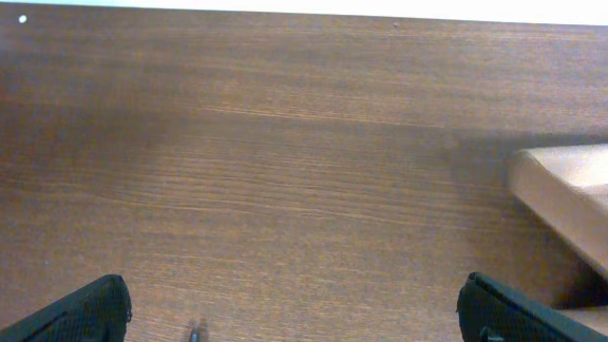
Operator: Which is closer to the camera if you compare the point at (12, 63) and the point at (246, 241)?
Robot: The point at (246, 241).
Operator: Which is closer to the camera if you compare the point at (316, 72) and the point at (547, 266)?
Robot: The point at (547, 266).
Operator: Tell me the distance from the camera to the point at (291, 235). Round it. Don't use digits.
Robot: Thirty-one centimetres.
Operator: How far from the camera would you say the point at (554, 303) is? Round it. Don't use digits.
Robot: Twenty-nine centimetres.
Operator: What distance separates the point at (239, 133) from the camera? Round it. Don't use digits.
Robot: Thirty-six centimetres.
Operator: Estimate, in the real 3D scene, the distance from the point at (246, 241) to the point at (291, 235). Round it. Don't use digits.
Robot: Four centimetres.
